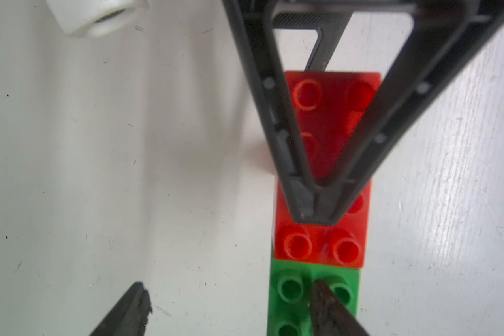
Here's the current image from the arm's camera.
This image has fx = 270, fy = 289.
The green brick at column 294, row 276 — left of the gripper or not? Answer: no
